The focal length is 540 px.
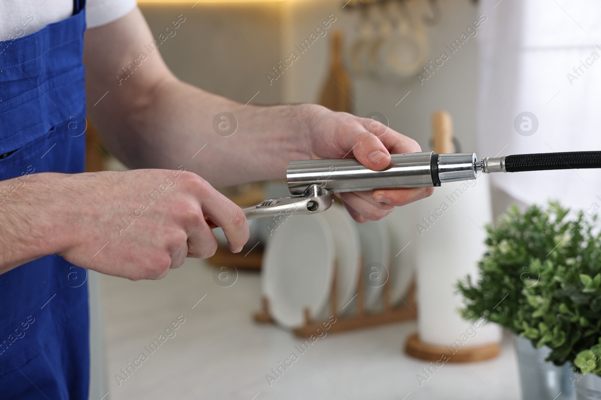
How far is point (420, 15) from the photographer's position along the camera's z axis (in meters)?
1.38

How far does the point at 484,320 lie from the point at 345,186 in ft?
2.00

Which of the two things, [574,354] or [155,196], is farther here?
[574,354]

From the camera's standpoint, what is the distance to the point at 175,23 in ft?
7.21

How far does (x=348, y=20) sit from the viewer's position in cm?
169

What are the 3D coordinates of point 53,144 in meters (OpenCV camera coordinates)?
(-0.23, -0.05, 0.51)

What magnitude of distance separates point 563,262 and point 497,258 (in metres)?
0.10

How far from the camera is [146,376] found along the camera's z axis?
0.99 meters

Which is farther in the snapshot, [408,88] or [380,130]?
[408,88]

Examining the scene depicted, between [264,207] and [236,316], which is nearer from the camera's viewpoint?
[264,207]

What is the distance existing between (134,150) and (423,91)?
949 mm

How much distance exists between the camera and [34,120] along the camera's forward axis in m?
0.47

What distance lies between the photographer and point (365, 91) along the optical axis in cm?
167

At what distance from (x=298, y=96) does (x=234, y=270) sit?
2.74 feet

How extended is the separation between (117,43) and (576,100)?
74 cm

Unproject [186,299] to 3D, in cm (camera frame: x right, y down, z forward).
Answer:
(-30, 26, 142)

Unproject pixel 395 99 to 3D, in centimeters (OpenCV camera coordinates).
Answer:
(27, -29, 154)

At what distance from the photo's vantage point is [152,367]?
1025 mm

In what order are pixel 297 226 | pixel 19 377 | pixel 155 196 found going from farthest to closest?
pixel 297 226, pixel 19 377, pixel 155 196

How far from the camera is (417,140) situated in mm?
1474

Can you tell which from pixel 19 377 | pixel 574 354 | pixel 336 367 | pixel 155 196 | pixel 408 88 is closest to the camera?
pixel 155 196

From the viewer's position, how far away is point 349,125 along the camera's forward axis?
1.70ft

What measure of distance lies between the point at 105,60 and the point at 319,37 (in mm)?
1366
